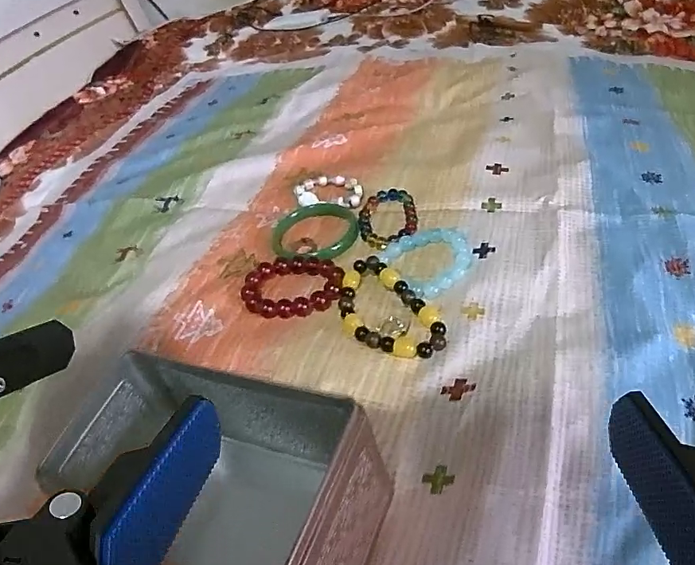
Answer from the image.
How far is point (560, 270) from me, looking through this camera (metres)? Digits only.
0.308
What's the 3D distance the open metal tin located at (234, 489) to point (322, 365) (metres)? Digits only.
0.094
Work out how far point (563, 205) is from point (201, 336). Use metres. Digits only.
0.291
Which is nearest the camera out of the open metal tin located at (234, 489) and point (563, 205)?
open metal tin located at (234, 489)
